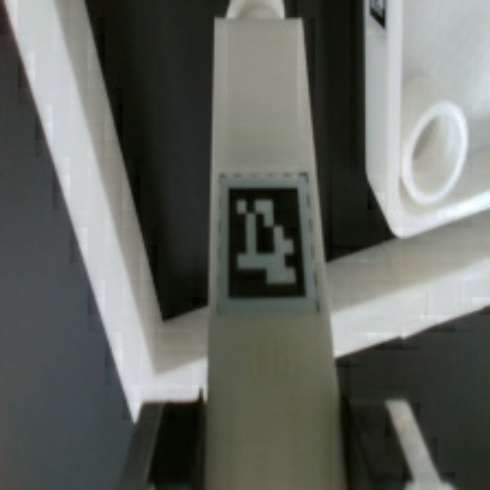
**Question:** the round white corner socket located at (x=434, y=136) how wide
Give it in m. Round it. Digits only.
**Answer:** 0.03

